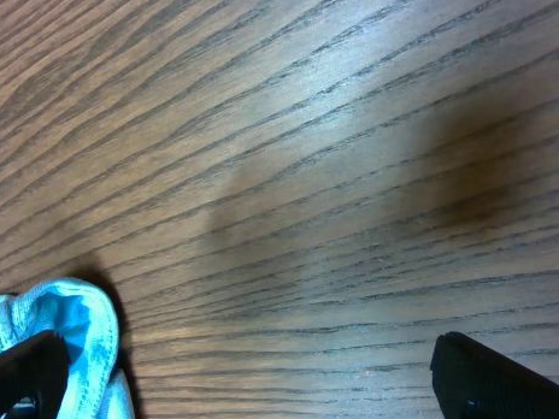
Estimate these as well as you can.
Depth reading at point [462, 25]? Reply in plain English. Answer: The z-distance from the camera to point [462, 25] is 110 mm.
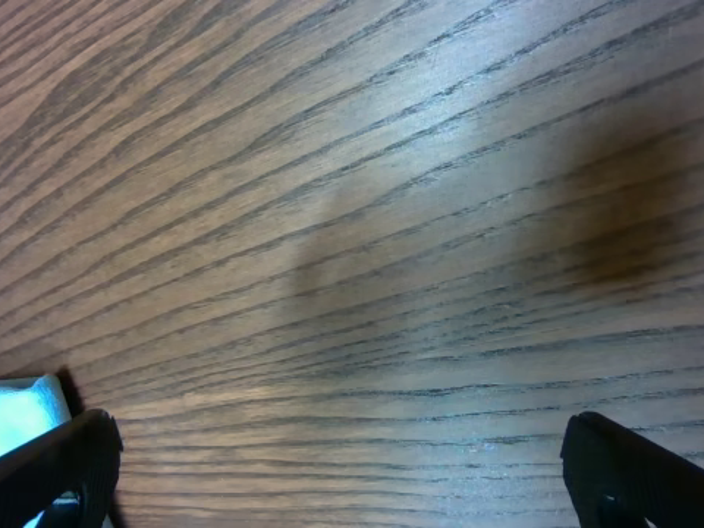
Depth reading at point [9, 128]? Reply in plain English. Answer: The z-distance from the camera to point [9, 128] is 170 mm.
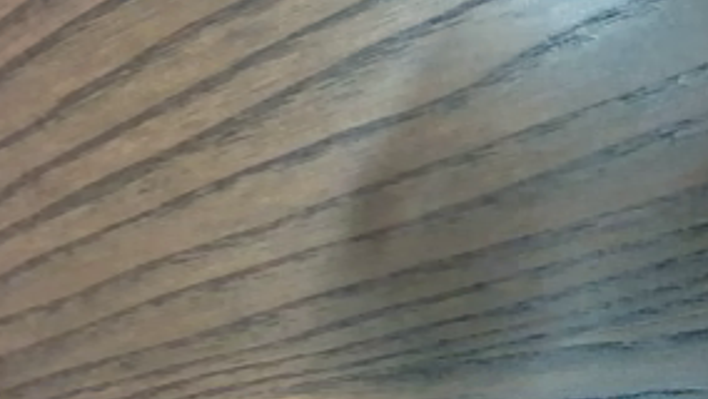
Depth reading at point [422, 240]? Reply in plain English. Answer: The z-distance from the camera to point [422, 240] is 145 mm.
